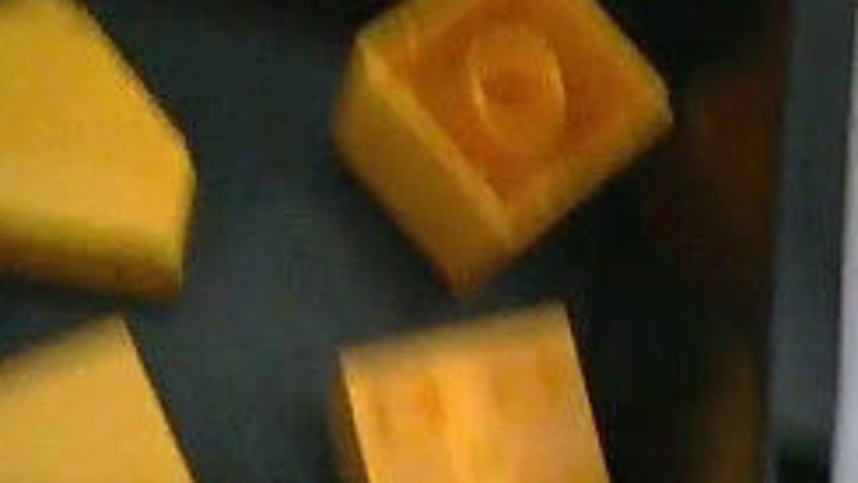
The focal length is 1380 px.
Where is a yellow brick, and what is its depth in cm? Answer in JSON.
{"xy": [495, 99], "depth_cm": 19.2}
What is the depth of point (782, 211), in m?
0.16
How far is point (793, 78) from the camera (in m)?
0.16
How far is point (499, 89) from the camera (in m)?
0.19
